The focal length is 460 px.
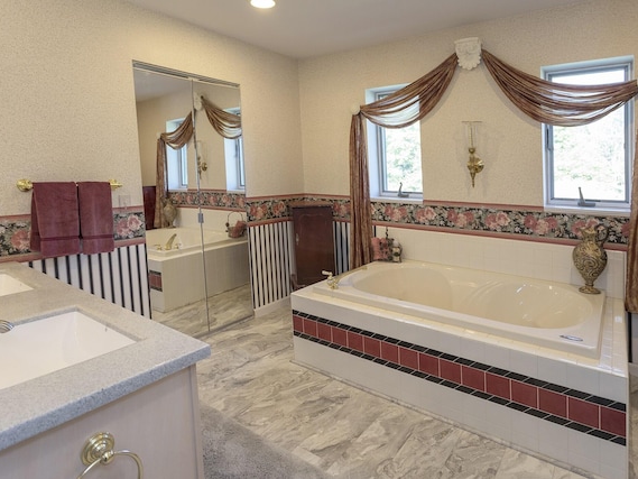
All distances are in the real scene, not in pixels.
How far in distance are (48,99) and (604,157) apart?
3579 mm

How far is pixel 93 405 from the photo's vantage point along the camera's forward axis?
95 centimetres

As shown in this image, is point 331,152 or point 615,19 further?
point 331,152

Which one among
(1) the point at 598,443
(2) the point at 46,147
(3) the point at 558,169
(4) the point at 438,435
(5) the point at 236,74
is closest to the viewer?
(1) the point at 598,443

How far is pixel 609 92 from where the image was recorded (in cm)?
279

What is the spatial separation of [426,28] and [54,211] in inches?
115

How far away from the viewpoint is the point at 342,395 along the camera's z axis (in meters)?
2.76

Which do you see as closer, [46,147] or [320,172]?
[46,147]

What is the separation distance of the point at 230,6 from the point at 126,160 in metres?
1.26

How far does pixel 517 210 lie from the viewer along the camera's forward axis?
3.32m

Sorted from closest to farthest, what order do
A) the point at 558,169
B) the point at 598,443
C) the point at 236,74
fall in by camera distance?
the point at 598,443, the point at 558,169, the point at 236,74

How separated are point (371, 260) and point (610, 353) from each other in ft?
7.35

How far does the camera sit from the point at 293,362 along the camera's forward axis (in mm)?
3227

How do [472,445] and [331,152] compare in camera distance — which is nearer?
[472,445]

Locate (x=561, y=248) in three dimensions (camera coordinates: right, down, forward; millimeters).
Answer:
(1694, 63, 3132)

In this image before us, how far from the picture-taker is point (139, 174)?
3206 millimetres

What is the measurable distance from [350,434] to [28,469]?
1728mm

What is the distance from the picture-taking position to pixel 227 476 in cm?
202

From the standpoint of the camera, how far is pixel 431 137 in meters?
3.72

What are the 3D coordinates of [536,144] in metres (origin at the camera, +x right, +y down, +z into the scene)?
(1.54, -0.68, 3.18)

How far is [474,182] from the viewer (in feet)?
11.5

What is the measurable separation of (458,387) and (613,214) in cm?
159

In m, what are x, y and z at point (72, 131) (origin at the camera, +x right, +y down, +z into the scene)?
(-1.51, -0.66, 2.84)
